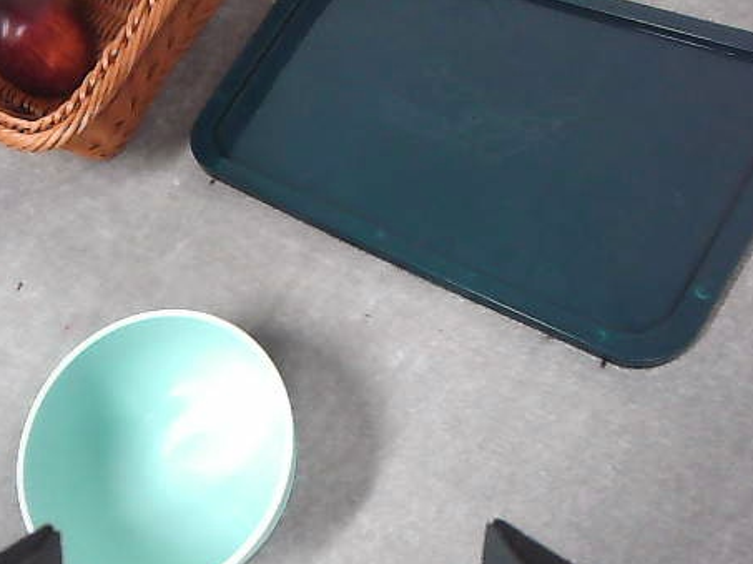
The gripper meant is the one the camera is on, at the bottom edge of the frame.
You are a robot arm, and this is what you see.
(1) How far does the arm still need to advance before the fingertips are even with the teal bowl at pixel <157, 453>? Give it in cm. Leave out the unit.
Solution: 21.8
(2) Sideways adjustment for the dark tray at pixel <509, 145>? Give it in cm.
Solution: 11.2 to the right
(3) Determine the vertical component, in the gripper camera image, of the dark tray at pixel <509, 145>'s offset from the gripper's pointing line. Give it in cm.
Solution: 4.1 up
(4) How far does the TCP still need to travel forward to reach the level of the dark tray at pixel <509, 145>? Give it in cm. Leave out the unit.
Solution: 26.5
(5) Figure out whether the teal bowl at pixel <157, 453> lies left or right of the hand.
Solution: left
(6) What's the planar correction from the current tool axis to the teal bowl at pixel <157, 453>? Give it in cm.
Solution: 5.6 to the left, 9.8 down
